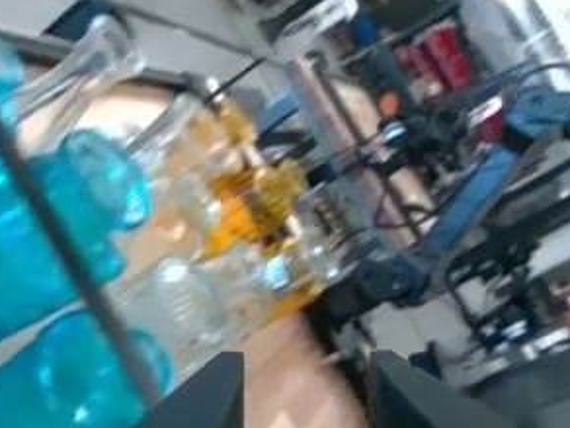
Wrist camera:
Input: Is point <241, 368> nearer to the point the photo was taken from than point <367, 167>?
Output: Yes.
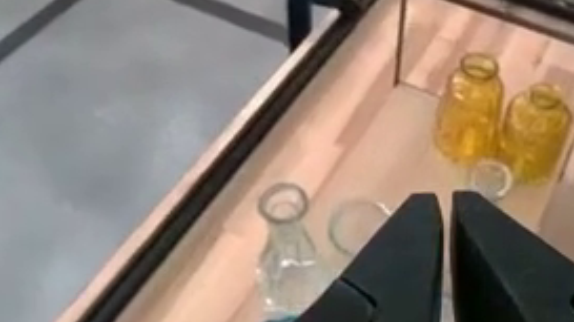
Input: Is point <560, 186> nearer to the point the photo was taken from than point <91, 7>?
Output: Yes.
